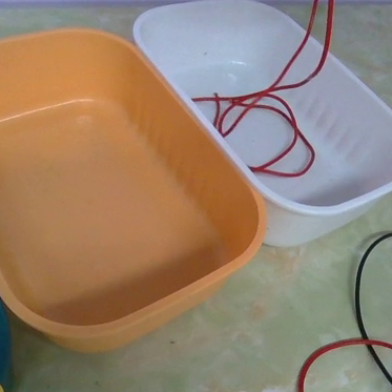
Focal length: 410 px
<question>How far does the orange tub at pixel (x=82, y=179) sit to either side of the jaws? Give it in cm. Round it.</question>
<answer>10cm to the left</answer>
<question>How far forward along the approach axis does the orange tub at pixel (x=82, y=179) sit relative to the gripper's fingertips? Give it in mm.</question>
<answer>241mm</answer>
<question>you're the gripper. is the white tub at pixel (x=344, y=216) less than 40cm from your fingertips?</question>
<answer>Yes</answer>
